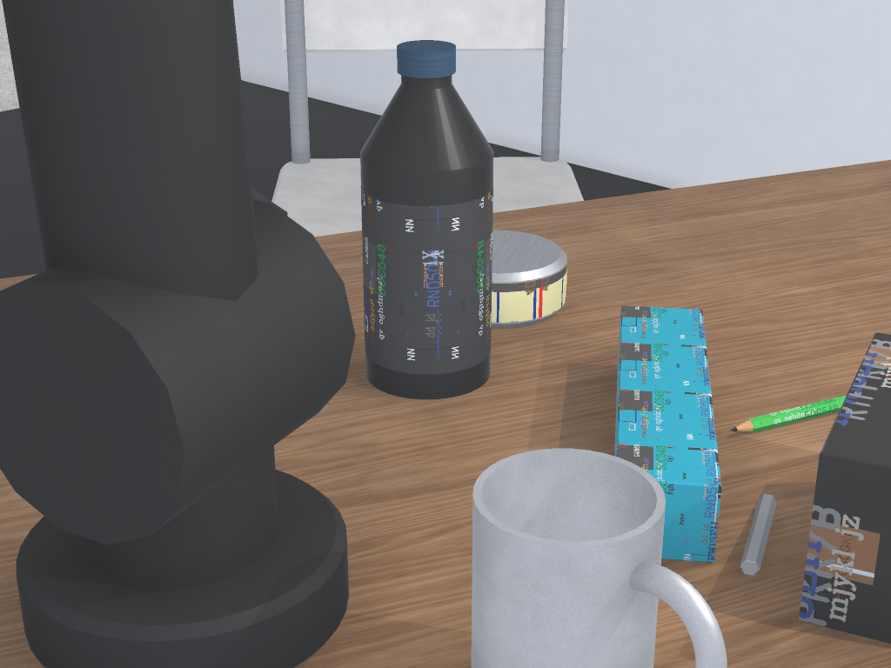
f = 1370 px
What's the camera's distance to the pencil at (791,415)? Reply in plain English. -> The pencil at (791,415) sits about 70.8 cm away.
Work out which of the bottle at (427,235) and the point at (684,10) is closer to the camera. Reply in plain English. -> Should be the bottle at (427,235).
Please give distance of the bottle at (427,235) from the pencil at (791,415). Reply in plain English. -> Around 21.0 cm, point to point.
Does the camera see the box at (671,422) at a greater distance than the point at (776,378)? Return a boolean. -> False
Which one is closer up, the point at (410,270) or the point at (479,627)? Reply in plain English. -> Closer: the point at (479,627)
